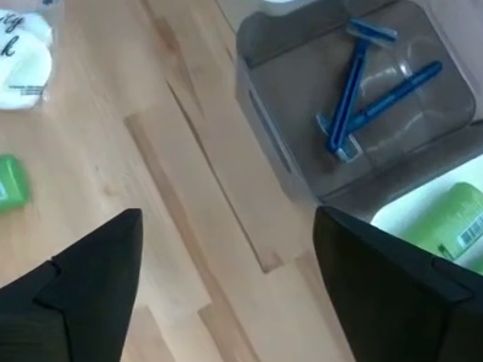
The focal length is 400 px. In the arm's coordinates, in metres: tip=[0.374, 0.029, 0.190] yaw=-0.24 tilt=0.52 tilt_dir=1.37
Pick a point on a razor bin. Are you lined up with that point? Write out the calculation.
Razor bin: at (362, 78)
Spot straight below the gripper: (219, 228)
Error right in the image ≈ 0.117 m
Error up in the image ≈ 0.119 m
Image right, in the arm's axes = (cos(yaw), sin(yaw)) = (cos(-0.24), sin(-0.24)) = (0.971, -0.238)
Image up, in the arm's axes = (-sin(yaw), cos(yaw)) = (0.238, 0.971)
Move = error right · image right + error up · image up = 0.117 · (0.971, -0.238) + 0.119 · (0.238, 0.971) = (0.142, 0.088) m
Target = tip + move = (0.374, 0.029) + (0.142, 0.088) = (0.516, 0.117) m
Distance to move = √(0.142² + 0.088²) = 0.167 m
Lined up (within 0.02 m)? 0.167 ≥ 0.02, so no
